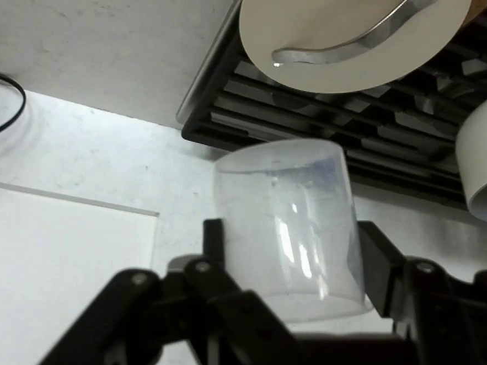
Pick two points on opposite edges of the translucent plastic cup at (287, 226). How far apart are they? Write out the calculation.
Real size ≈ 6.9 cm
Endpoints: (274, 142), (303, 321)
Apparent size = sqrt((303 - 274)^2 + (321 - 142)^2) = 181 px
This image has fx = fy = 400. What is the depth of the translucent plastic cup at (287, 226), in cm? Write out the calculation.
Depth = focal length * real size / apparent size = 400 * 6.9 / 181 = 15.2 cm
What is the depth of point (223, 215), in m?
0.160
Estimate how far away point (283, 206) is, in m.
0.152
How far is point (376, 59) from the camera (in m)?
0.411
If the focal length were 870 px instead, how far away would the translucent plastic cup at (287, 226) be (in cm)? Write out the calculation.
Depth = focal length * real size / apparent size = 870 * 6.9 / 181 = 33.2 cm
